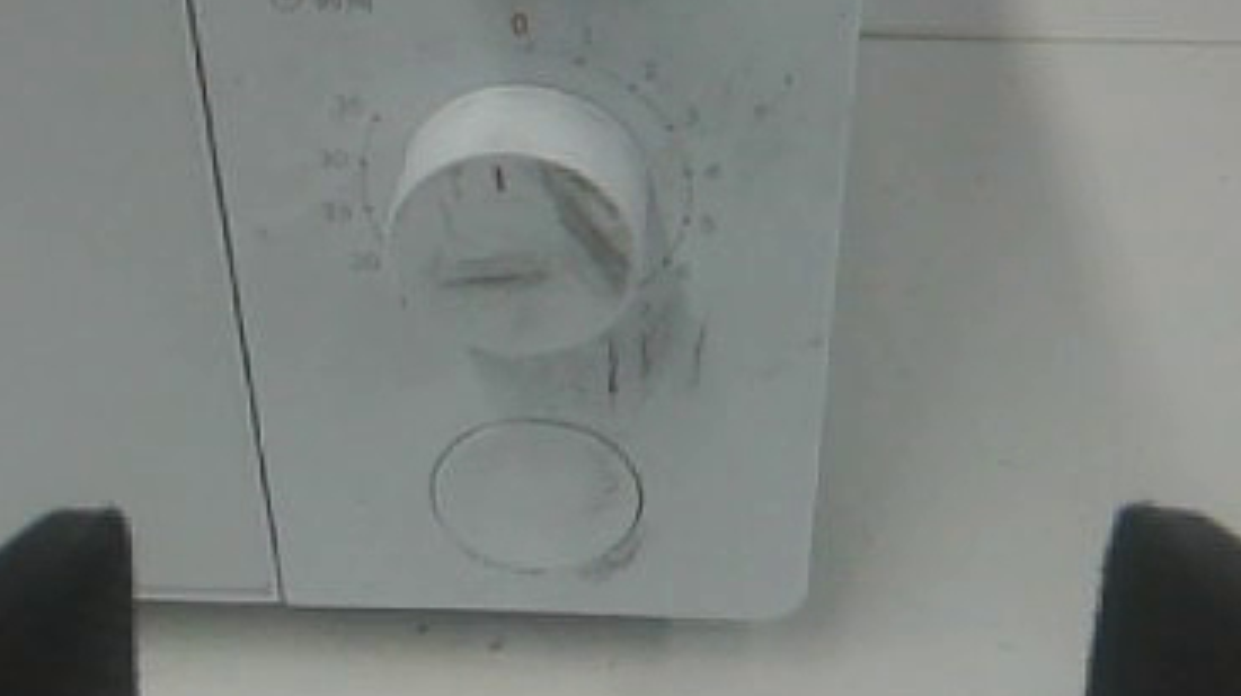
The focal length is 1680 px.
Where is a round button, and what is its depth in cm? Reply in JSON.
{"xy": [532, 494], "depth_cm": 28.5}
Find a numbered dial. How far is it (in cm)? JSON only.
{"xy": [525, 221], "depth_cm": 23.3}
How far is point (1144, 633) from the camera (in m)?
0.11
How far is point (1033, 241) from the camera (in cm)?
43.2
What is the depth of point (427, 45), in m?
0.24
